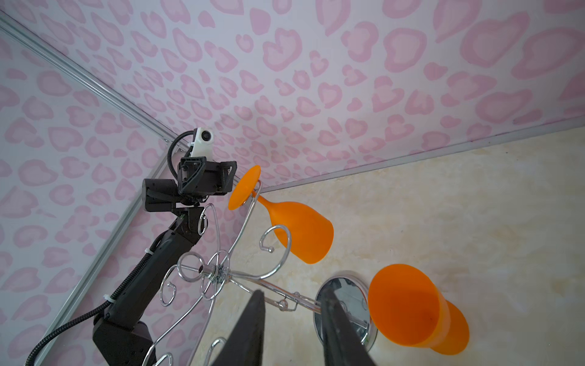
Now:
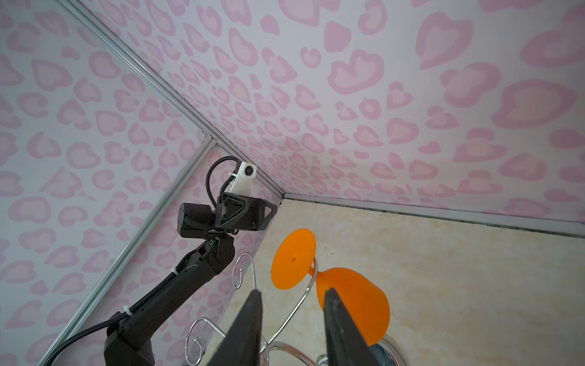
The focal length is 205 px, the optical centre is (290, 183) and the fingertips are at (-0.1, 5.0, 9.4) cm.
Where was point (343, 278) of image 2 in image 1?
[291, 208]
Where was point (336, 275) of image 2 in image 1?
[285, 206]
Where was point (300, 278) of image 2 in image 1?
[247, 196]
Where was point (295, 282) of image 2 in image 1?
[243, 199]
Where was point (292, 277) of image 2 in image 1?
[243, 198]
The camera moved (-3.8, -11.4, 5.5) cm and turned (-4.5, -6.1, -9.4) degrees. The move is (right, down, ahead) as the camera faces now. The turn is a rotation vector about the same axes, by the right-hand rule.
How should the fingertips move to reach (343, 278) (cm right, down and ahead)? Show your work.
Match in image 1: (291, 208)
Lens distortion: small
Without the rotation = (291, 208) rotated by (4.5, 6.1, 9.4) degrees = (310, 194)
Parallax in y = 194 − 278 = -84 px
Pixels from centre = 194 − 183 = 11 px
Depth = (focal length × move down − pixels from centre × move ahead) / parallax = (205 × (-11.4) − 11 × 5.5) / (-84) = (-2337 − 60.5) / (-84) = -2397.5 / (-84) = 28.5 cm
Right of the camera ≈ 7.4 cm
Down from the camera ≈ 12.3 cm
From the fingertips = (right, down, depth) − fingertips = (7.4, 12.3, 28.5) − (-0.1, 5.0, 9.4) = (7.5, 7.3, 19.1) cm
If I closed now, would that point be between the fingertips? no
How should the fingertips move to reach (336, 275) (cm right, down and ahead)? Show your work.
Match in image 1: (285, 206)
Lens distortion: small
Without the rotation = (285, 206) rotated by (4.5, 6.1, 9.4) degrees = (304, 191)
Parallax in y = 191 − 275 = -84 px
Pixels from centre = 191 − 183 = 8 px
Depth = (focal length × move down − pixels from centre × move ahead) / parallax = (205 × (-11.4) − 8 × 5.5) / (-84) = (-2337 − 44) / (-84) = -2381 / (-84) = 28.3 cm
Right of the camera ≈ 6.3 cm
Down from the camera ≈ 11.8 cm
From the fingertips = (right, down, depth) − fingertips = (6.3, 11.8, 28.3) − (-0.1, 5.0, 9.4) = (6.4, 6.8, 18.9) cm
If I closed now, would that point be between the fingertips? no
